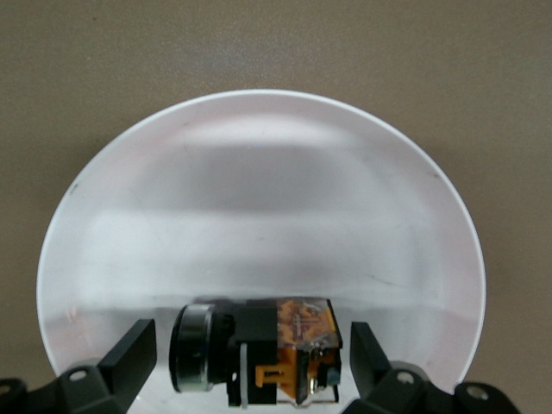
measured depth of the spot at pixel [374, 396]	3.7 inches
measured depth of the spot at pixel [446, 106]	5.4 inches
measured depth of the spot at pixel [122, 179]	5.3 inches
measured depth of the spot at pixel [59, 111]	5.3 inches
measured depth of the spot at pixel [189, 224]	5.7 inches
